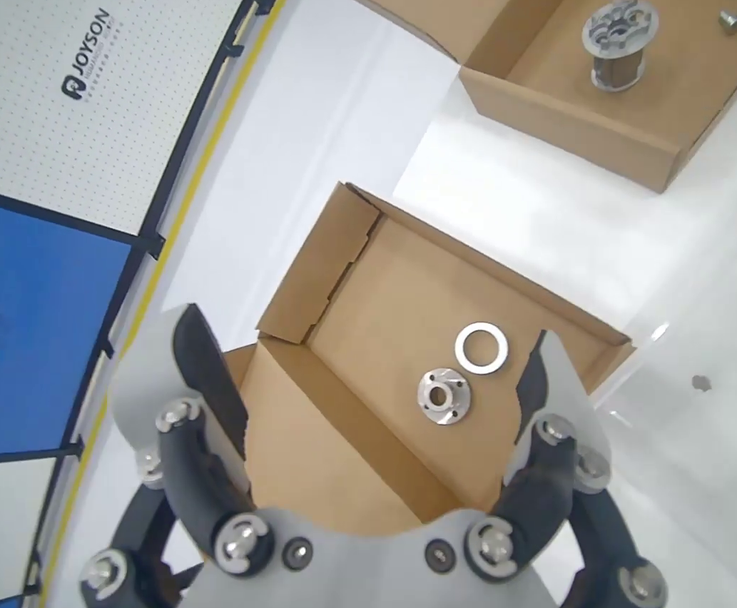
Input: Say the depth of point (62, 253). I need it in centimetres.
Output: 125.0cm
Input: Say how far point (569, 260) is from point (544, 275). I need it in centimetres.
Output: 2.5cm
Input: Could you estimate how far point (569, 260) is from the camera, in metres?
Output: 0.315m
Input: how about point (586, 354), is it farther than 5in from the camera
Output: yes
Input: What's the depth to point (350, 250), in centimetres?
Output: 42.9cm
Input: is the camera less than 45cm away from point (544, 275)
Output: yes
